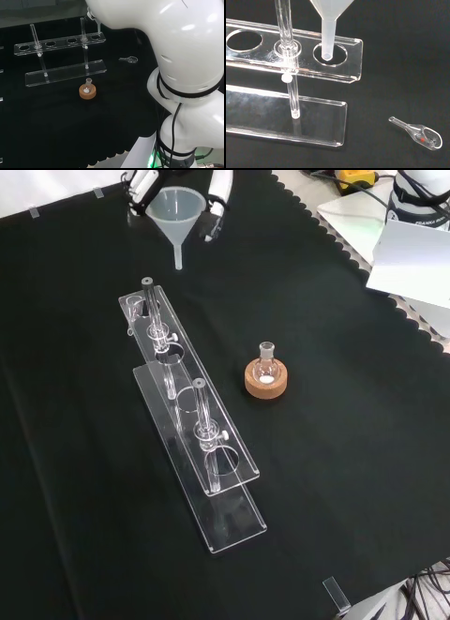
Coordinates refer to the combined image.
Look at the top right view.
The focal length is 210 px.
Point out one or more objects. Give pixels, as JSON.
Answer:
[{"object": "small glass spoon", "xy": [419, 133]}]

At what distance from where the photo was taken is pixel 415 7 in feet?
2.282

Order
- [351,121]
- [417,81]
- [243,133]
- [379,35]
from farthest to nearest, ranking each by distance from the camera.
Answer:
[379,35]
[417,81]
[351,121]
[243,133]

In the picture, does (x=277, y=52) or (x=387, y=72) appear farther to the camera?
(x=387, y=72)

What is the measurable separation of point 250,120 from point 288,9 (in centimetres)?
25.9

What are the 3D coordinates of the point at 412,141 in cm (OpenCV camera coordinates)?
(14.4, 11.4, 42.4)

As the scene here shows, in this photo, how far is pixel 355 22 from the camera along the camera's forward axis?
639 mm

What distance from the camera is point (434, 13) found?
0.695 metres

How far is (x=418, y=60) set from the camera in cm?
56.9

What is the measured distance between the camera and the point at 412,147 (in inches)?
16.43

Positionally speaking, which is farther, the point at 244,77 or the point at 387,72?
the point at 387,72

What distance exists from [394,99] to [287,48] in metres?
0.292

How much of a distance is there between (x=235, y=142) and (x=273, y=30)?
0.221 metres

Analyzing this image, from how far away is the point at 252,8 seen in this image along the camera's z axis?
0.627 m

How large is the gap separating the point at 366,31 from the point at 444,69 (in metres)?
0.235

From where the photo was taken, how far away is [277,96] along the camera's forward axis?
0.452 meters

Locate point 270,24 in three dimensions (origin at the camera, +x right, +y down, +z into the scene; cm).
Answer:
(-18.9, -16.7, 59.5)

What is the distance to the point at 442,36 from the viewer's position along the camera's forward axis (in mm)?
647
